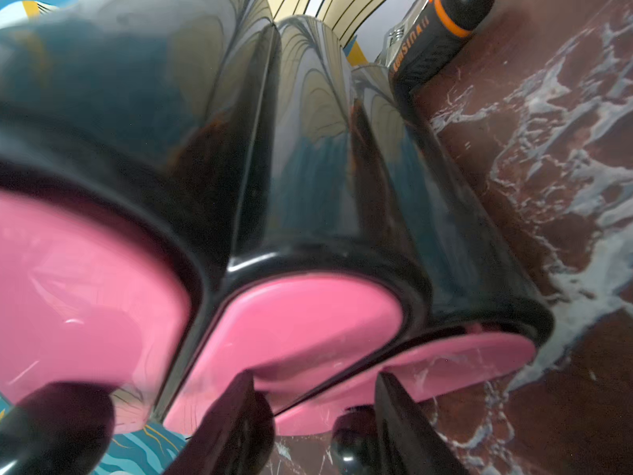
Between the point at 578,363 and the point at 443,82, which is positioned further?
the point at 443,82

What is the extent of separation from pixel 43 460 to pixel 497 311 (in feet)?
0.44

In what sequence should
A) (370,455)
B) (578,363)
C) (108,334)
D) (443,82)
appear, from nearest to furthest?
(108,334)
(578,363)
(370,455)
(443,82)

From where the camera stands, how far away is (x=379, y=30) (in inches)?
11.51

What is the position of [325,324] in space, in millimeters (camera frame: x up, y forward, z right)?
(-21, 71, 2)

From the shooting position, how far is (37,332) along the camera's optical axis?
0.07m

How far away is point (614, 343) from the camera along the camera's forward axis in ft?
0.29

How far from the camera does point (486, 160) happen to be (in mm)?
150

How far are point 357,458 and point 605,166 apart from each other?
14.9 cm

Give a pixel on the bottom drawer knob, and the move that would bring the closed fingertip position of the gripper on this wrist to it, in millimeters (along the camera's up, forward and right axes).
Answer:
[349,448], offset (-40, 27, 16)

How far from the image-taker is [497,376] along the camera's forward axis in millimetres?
117

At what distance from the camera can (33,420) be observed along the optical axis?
3.02 inches

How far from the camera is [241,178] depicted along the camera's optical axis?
0.07 m

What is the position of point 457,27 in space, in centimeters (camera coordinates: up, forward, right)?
(12.6, 17.2, 9.1)

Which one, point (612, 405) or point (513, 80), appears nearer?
point (612, 405)

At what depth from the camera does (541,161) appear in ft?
0.41

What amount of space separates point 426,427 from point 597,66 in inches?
6.02
